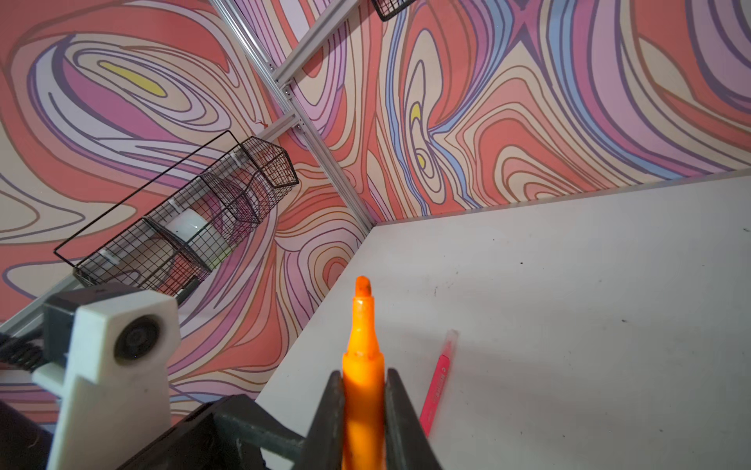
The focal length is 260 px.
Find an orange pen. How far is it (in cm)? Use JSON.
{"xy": [363, 358], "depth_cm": 9.1}
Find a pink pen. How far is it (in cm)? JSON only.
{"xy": [450, 345], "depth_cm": 39.0}
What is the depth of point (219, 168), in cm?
57.1
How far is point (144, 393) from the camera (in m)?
0.131
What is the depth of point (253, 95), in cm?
65.3
